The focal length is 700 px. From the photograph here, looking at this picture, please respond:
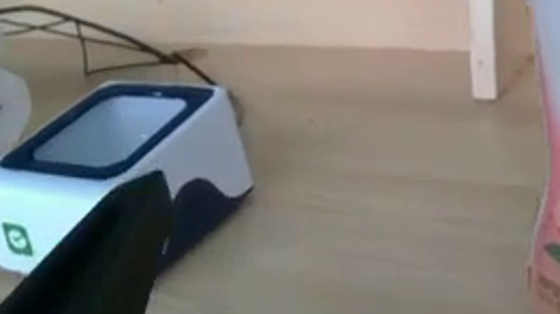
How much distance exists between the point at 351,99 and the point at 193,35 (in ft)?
0.954

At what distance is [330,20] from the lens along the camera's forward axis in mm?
678

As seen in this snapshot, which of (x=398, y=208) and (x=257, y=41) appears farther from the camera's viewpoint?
(x=257, y=41)

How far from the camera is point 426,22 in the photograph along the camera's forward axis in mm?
619

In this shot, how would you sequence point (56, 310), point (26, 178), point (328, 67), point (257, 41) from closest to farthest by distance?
point (56, 310)
point (26, 178)
point (328, 67)
point (257, 41)

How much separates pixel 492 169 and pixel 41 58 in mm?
590

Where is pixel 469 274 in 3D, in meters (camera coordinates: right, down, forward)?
(0.089, 0.056, 0.318)

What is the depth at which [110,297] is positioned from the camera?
99 millimetres

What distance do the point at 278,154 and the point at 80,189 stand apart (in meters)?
0.165

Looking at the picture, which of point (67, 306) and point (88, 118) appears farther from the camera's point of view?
point (88, 118)

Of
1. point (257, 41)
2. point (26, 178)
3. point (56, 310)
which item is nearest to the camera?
point (56, 310)

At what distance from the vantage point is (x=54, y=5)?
887 mm

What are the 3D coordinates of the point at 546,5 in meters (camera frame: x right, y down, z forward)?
(0.079, -0.045, 0.202)

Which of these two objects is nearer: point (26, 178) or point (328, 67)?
point (26, 178)

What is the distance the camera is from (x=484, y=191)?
38.2cm

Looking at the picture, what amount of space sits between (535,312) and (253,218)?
0.177 meters

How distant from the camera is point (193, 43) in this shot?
789mm

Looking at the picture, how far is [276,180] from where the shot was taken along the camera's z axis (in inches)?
17.62

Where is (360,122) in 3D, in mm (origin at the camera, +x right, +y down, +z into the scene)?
(59, -24, 503)

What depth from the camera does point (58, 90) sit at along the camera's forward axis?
0.720 m

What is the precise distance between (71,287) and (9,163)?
31.3 centimetres

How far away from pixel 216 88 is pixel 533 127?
202mm

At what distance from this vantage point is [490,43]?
1.594ft
